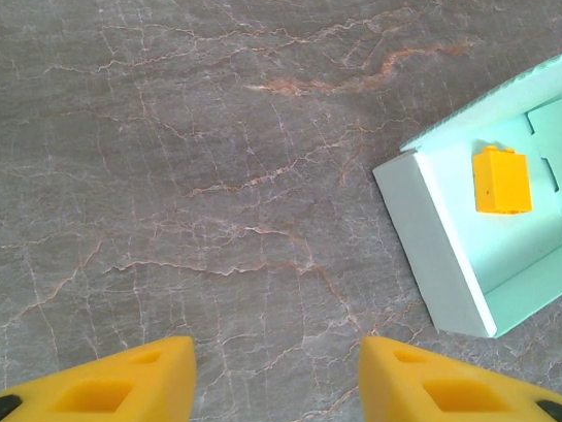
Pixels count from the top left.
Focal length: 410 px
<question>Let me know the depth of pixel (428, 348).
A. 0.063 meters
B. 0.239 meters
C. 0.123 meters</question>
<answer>B. 0.239 meters</answer>
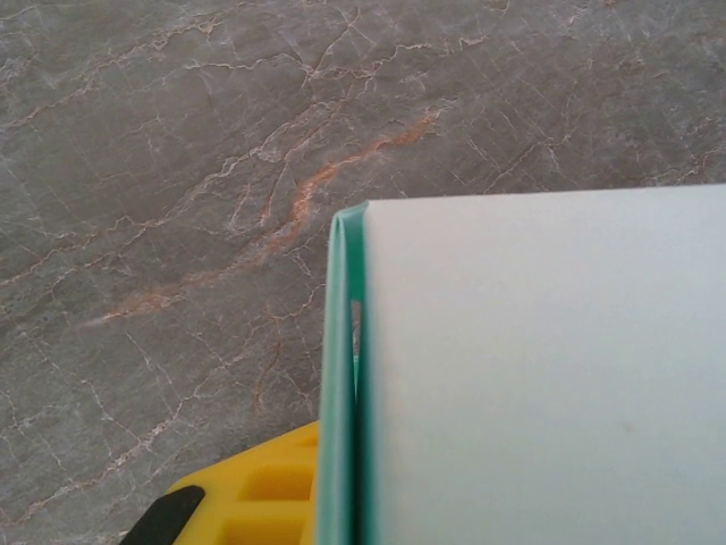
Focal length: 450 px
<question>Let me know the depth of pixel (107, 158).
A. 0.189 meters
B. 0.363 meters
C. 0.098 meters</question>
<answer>A. 0.189 meters</answer>
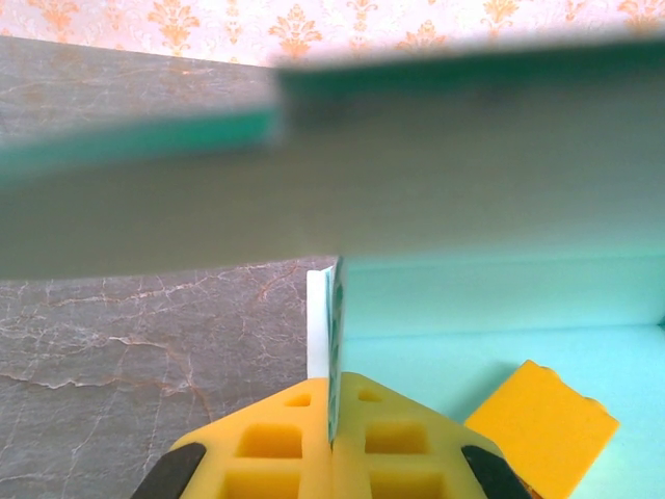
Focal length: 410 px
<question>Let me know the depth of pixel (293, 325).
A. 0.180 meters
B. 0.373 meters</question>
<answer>A. 0.180 meters</answer>
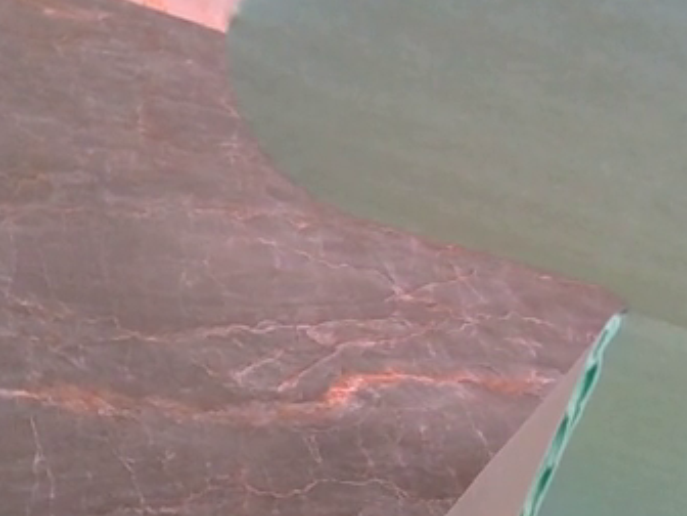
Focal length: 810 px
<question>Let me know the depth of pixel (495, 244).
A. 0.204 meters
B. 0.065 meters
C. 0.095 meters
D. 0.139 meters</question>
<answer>B. 0.065 meters</answer>
